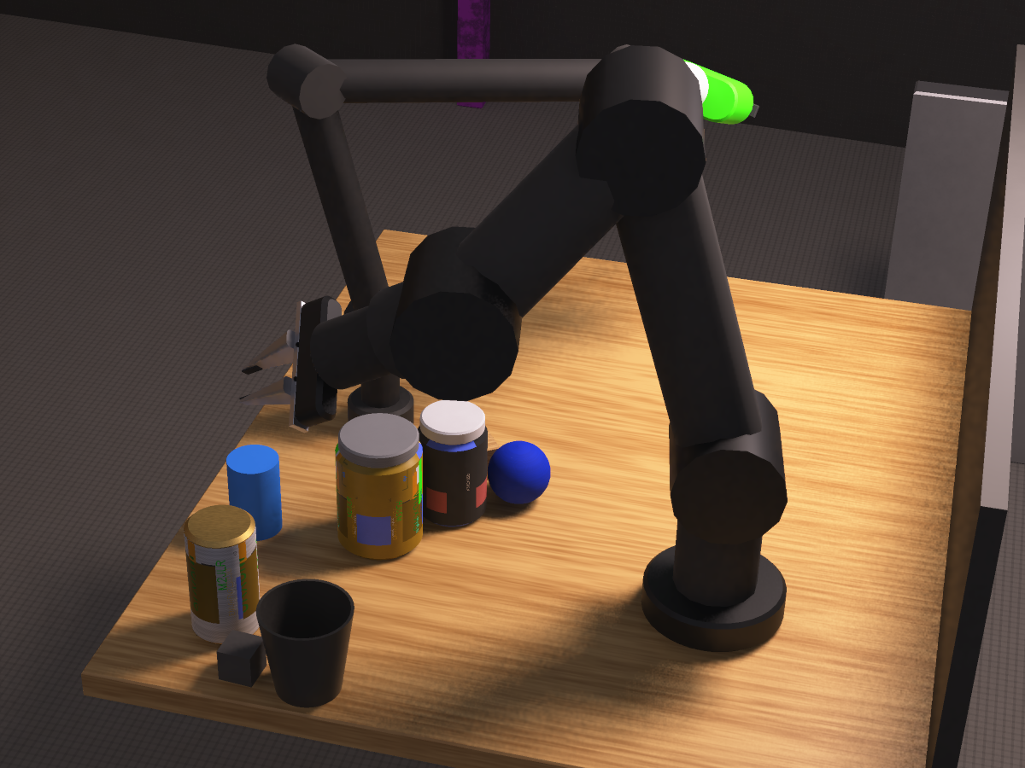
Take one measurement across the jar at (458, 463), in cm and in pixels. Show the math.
True size ≈ 6.5 cm
Opposite edges: (423, 463), (486, 463)
Apparent size = 486 − 423 = 63 px
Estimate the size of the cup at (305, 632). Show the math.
True size ≈ 11.6 cm
Opposite edges: (305, 578), (305, 706)
Apparent size = 706 − 578 = 128 px
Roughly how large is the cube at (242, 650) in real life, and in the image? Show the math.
True size ≈ 4.7 cm
Opposite edges: (235, 683), (247, 633)
Apparent size = √((247 − 235)² + (683 − 633)²) = 51 px
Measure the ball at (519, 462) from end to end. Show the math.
True size ≈ 6.5 cm
Opposite edges: (519, 441), (519, 503)
Apparent size = 503 − 441 = 62 px
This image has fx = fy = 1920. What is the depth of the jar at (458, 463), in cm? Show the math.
Distance = focal length × true size ÷ apparent size = 1920 × 6.5 ÷ 63 = 198.1 cm
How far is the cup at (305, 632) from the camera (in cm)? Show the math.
Distance = focal length × true size ÷ apparent size = 1920 × 11.6 ÷ 128 = 174.0 cm
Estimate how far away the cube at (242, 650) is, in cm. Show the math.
Distance = focal length × true size ÷ apparent size = 1920 × 4.7 ÷ 51 = 176.9 cm
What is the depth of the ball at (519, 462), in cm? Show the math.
Distance = focal length × true size ÷ apparent size = 1920 × 6.5 ÷ 62 = 201.3 cm
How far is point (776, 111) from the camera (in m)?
4.74
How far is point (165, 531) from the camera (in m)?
3.29
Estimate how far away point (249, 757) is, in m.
2.83
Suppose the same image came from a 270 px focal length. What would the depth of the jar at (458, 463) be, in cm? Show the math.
Distance = focal length × true size ÷ apparent size = 270 × 6.5 ÷ 63 = 27.9 cm
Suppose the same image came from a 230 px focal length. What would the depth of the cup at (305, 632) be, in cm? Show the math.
Distance = focal length × true size ÷ apparent size = 230 × 11.6 ÷ 128 = 20.8 cm
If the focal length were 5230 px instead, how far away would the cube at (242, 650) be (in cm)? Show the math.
Distance = focal length × true size ÷ apparent size = 5230 × 4.7 ÷ 51 = 482.0 cm
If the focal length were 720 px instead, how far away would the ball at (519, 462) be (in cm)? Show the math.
Distance = focal length × true size ÷ apparent size = 720 × 6.5 ÷ 62 = 75.5 cm
